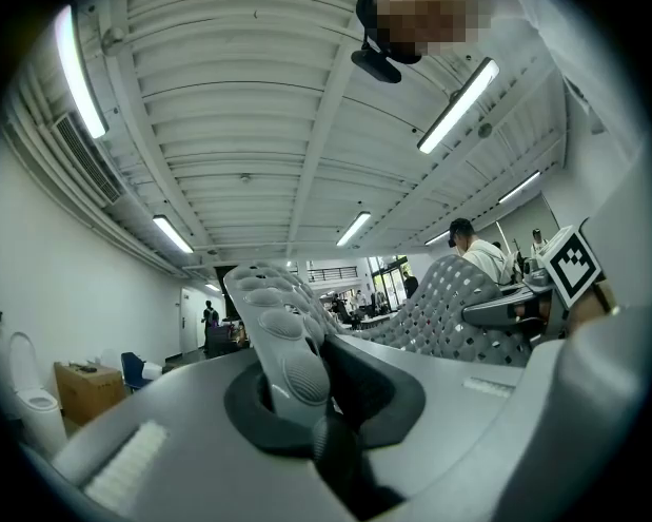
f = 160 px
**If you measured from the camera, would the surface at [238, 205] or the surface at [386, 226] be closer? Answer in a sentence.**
The surface at [238, 205] is in front.

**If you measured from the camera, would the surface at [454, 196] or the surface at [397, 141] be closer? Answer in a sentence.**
The surface at [397, 141] is in front.

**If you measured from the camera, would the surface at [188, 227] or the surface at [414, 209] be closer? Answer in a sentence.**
The surface at [188, 227] is in front.

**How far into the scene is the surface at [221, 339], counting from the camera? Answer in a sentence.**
Its depth is about 285 centimeters.

